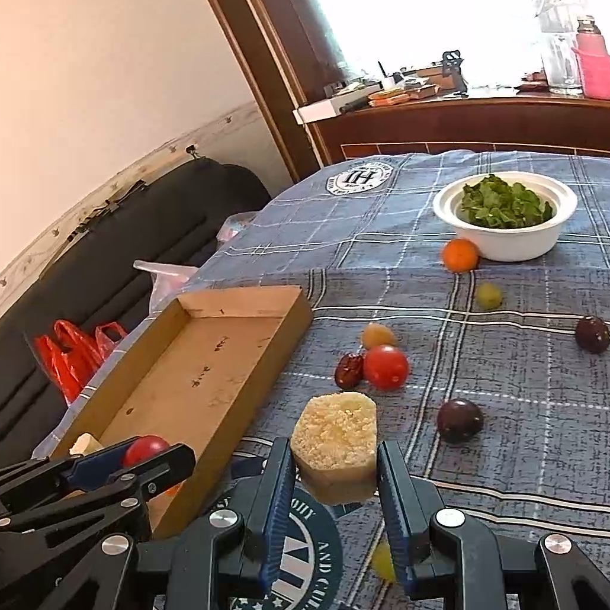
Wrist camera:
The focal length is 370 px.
Planning a pinch grasp: is the red tomato seen at (384, 363) narrower than the 1.4 centimeters finger gap? Return JSON.

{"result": false}

Which of the dark red fruit seen at (591, 334) or the shallow cardboard tray is the shorter distance from the camera? Return JSON.

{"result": "dark red fruit"}

When you look at this picture and think about how far things are from the camera, which would you say is nearer, the small orange or the red tomato seen at (384, 363)? Return JSON.

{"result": "red tomato"}

